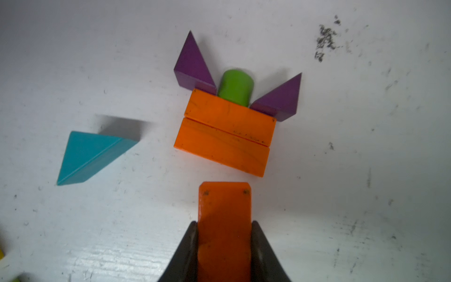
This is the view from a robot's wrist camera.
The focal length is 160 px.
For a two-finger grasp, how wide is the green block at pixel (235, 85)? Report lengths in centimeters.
3.4
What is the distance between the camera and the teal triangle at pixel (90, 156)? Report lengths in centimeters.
12.4
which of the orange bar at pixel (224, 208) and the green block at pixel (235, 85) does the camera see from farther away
green block
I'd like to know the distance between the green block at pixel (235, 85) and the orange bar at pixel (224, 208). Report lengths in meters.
0.114
